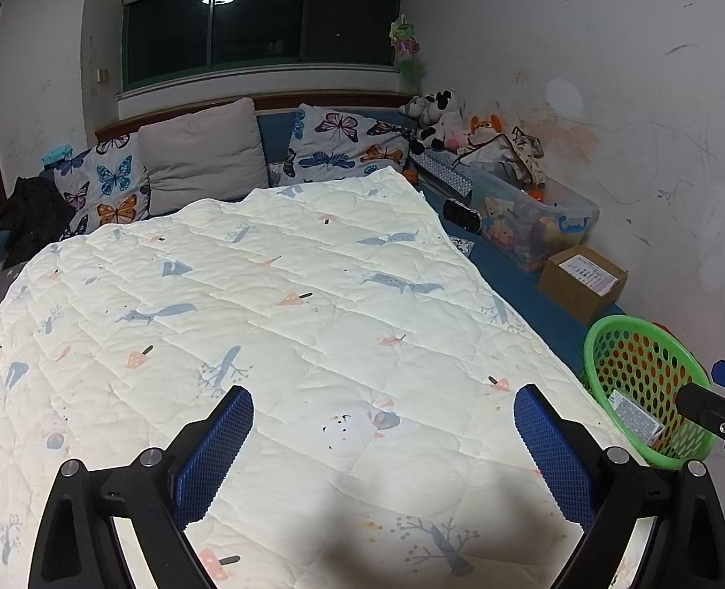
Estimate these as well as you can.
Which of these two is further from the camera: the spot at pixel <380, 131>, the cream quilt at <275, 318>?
the spot at pixel <380, 131>

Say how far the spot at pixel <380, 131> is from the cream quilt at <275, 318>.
144.8 cm

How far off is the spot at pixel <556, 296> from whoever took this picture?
83.9 cm

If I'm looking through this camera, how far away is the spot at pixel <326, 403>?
25.0 cm

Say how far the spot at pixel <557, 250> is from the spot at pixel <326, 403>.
96.0 cm

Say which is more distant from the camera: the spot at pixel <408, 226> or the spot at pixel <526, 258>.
the spot at pixel <526, 258>

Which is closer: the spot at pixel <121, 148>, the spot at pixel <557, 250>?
the spot at pixel <557, 250>

